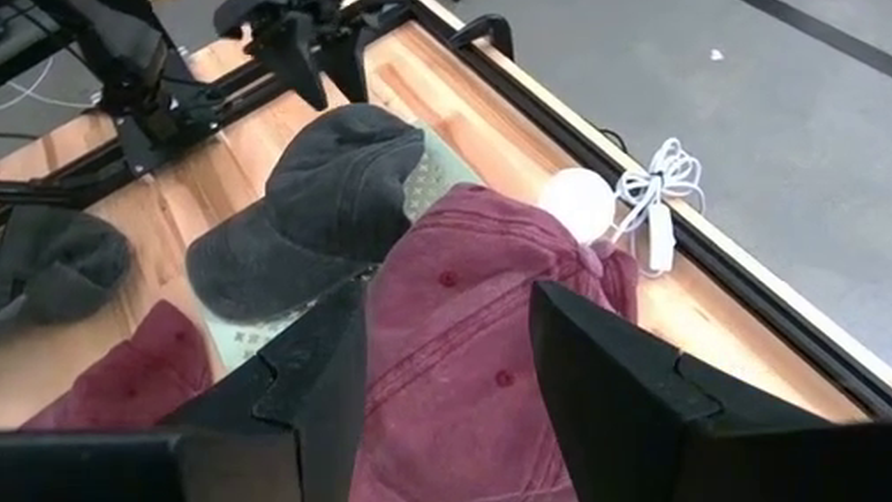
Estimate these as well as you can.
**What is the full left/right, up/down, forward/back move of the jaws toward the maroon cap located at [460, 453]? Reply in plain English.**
The three-part move needed to put the fingertips on the maroon cap located at [460, 453] is 0.6 inches right, 5.3 inches down and 3.9 inches forward.

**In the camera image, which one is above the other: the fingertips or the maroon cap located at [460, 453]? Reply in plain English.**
In the camera image, the fingertips are above the maroon cap located at [460, 453].

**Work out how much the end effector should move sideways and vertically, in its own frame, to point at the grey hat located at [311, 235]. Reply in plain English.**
The sideways and vertical offset from the gripper's axis to the grey hat located at [311, 235] is 3.0 inches left and 4.4 inches down.

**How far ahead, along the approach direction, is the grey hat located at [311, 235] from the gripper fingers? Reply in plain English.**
The forward distance from the fingertips along the tool axis to the grey hat located at [311, 235] is 11.1 inches.

